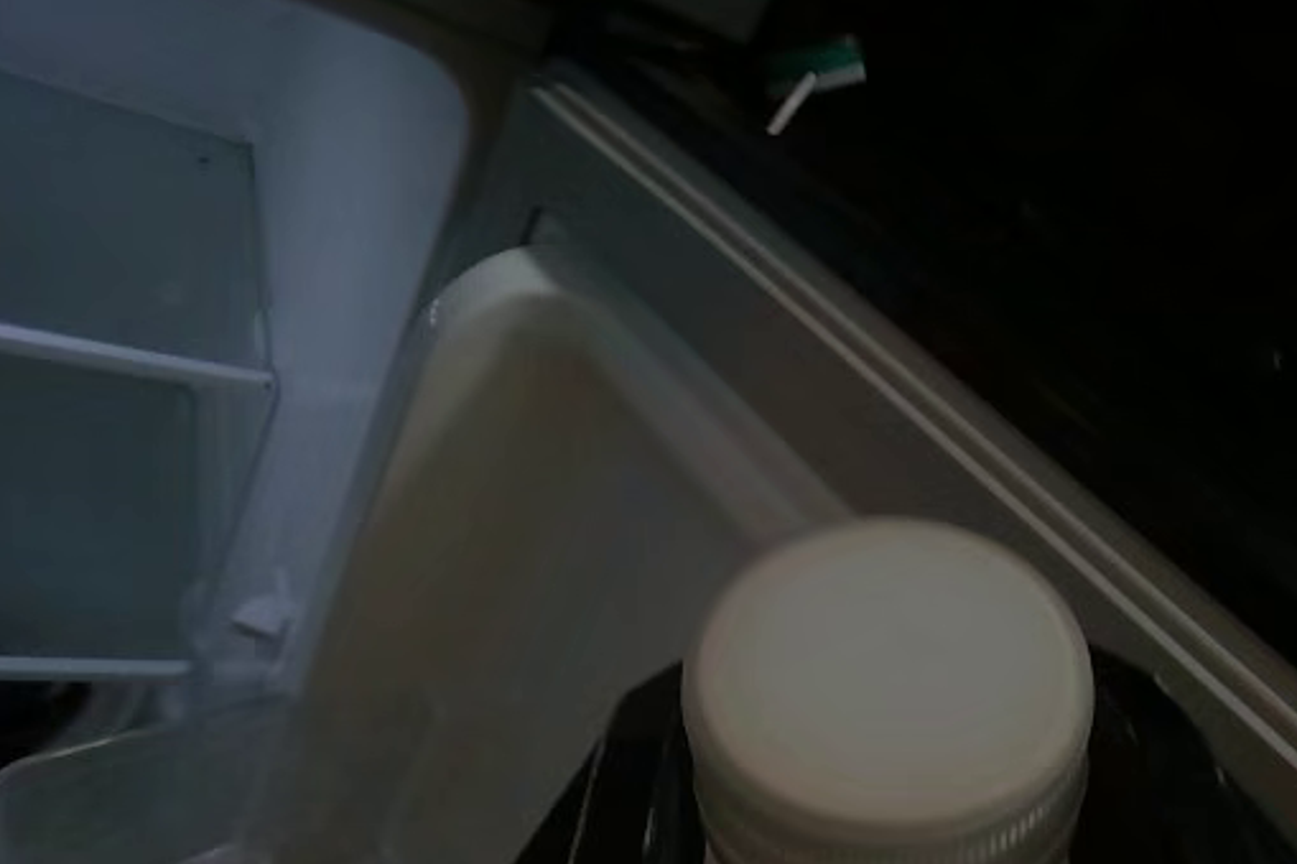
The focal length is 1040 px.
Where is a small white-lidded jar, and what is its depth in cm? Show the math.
Position in the image: (890, 679)
Opposite edges: (701, 811), (1078, 803)
Apparent span = √((1078 − 701)² + (811 − 803)²) = 377 px
Actual span ≈ 3.0 cm
Depth = focal length × actual span ÷ apparent span = 1040 × 3.0 ÷ 377 = 8.3 cm
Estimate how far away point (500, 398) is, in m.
0.295
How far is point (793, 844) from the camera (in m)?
0.079
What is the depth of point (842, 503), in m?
0.231
